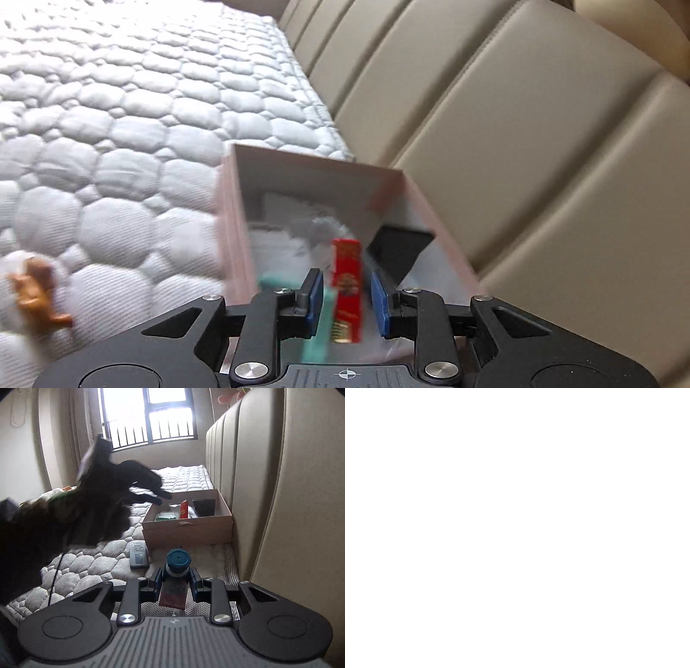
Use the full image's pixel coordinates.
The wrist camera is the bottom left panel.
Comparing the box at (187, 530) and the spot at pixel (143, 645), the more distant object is the box at (187, 530).
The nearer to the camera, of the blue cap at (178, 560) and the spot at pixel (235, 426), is the blue cap at (178, 560).
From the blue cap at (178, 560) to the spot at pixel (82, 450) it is 2.723 meters.
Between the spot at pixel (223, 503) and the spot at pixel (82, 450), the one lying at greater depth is the spot at pixel (82, 450).
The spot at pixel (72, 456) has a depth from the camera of 2.006 meters.
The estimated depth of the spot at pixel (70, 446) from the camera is 1.916 meters.
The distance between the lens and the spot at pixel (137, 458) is 2.152 meters.
